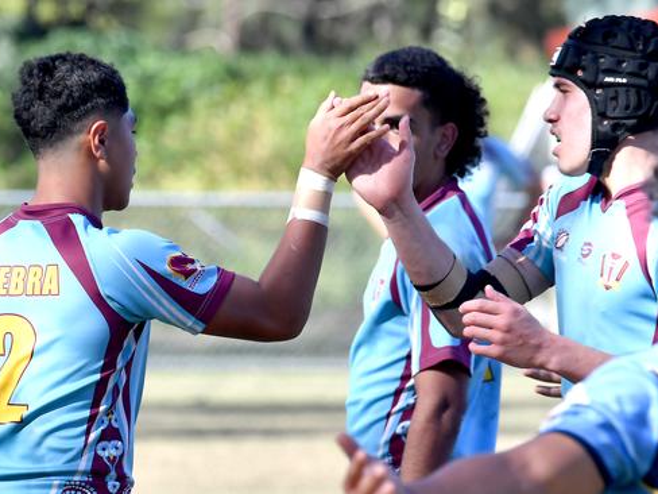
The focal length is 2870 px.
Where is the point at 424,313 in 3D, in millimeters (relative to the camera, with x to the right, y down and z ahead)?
(289, 203, 8742)

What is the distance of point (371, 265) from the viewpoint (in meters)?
28.7

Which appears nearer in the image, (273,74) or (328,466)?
(328,466)

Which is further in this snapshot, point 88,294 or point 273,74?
point 273,74

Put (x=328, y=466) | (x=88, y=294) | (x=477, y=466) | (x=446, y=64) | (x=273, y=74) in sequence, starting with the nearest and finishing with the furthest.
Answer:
(x=477, y=466)
(x=88, y=294)
(x=446, y=64)
(x=328, y=466)
(x=273, y=74)

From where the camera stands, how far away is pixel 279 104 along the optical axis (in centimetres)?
4194

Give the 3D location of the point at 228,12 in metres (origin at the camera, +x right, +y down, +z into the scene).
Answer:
(-2.48, -5.78, 70.94)

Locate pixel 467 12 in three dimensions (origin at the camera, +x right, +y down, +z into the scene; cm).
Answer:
(360, -610, 7487)

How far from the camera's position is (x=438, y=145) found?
9687 millimetres

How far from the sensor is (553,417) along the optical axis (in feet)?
15.6

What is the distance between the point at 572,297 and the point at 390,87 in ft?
7.64

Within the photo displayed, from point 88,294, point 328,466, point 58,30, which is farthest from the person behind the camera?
point 58,30

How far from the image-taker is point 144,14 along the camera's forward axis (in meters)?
74.5

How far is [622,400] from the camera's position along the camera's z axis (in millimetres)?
4734

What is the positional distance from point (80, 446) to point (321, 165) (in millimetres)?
1004

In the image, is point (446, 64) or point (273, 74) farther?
point (273, 74)

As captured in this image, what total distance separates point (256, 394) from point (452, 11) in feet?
160

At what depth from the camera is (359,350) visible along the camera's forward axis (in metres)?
9.37

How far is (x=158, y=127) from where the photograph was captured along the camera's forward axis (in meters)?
42.3

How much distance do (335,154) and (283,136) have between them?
33.1 meters

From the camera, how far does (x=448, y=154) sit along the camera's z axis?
9.84 m

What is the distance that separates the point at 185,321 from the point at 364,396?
179cm

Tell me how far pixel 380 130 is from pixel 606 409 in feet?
9.48
